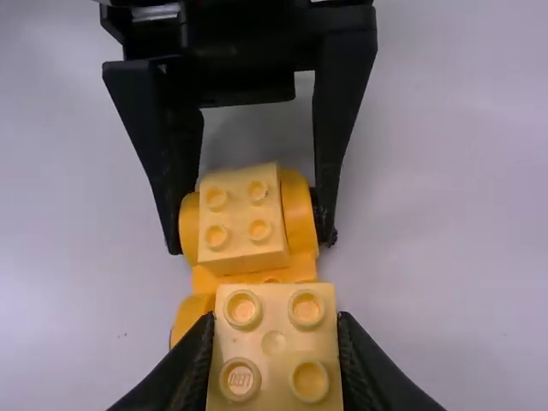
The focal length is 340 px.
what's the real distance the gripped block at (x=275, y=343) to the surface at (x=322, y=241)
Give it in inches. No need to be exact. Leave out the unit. 3
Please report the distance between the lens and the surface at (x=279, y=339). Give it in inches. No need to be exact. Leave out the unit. 3
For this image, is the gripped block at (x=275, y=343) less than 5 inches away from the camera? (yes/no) yes
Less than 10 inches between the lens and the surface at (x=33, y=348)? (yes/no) yes
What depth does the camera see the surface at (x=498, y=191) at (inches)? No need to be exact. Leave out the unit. 6
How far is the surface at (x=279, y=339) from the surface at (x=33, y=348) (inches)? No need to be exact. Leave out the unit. 5
